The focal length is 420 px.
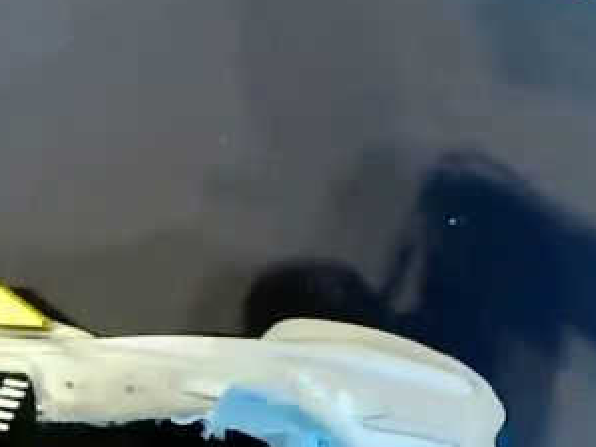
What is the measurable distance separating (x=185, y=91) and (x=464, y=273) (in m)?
0.19

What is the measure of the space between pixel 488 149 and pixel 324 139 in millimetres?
103

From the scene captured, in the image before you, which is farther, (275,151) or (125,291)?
(275,151)

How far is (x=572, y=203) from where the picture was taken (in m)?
0.24

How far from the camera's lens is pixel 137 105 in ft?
0.77

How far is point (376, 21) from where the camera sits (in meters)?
0.26

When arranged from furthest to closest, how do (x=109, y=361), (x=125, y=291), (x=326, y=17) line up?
(x=326, y=17)
(x=125, y=291)
(x=109, y=361)

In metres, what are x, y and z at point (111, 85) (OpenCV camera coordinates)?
(-0.116, -0.091, 0.236)

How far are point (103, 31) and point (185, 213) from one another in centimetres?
15.0

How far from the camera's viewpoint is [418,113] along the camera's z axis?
246 millimetres

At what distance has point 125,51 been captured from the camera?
0.24 m

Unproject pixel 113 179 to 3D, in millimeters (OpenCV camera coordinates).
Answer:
(-104, -29, 224)

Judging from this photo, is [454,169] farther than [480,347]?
Yes

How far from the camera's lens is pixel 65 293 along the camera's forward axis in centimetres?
20.8

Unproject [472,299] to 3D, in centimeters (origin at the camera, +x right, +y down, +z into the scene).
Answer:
(9.9, 4.1, 22.3)

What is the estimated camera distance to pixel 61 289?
0.684ft

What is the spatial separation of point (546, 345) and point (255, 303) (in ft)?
0.58

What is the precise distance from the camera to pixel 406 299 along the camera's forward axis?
0.22 meters

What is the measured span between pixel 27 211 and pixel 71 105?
6.9 centimetres

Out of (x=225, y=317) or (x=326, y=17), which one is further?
(x=326, y=17)

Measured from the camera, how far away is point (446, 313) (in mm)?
220

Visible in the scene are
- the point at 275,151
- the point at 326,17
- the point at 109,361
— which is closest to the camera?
the point at 109,361

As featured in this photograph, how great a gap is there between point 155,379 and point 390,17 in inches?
10.11
